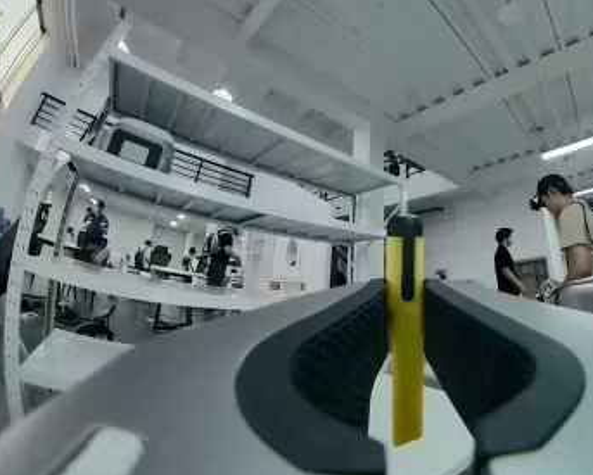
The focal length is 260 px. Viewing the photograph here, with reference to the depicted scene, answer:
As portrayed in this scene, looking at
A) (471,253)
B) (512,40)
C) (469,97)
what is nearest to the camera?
(512,40)

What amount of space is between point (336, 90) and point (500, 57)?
1.531 metres

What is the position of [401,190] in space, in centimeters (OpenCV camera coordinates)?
(76.6, -32.6, 181.7)

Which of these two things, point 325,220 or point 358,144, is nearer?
point 325,220

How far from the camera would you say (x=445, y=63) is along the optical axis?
5.140 feet

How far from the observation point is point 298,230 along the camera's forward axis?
179.8cm

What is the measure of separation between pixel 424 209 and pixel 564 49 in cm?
432.9

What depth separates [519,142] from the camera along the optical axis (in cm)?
243.1

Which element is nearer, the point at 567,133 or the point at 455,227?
the point at 567,133

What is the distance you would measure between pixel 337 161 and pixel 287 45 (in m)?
1.149

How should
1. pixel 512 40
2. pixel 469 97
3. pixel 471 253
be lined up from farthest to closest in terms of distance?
1. pixel 471 253
2. pixel 469 97
3. pixel 512 40

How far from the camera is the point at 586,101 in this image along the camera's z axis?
1.330 m

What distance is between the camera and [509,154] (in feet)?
9.108

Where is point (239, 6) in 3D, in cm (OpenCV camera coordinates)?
(-56.8, -158.6, 150.9)

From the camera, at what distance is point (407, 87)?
6.506 feet

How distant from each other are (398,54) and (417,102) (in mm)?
702

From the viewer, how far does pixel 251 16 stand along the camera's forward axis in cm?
142.6

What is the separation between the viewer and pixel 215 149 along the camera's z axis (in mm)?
1706

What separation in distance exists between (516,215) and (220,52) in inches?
201.18

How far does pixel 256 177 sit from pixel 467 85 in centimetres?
584.6

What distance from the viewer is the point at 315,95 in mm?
2075

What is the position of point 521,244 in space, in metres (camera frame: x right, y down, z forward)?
(3.886, 0.398, 3.613)
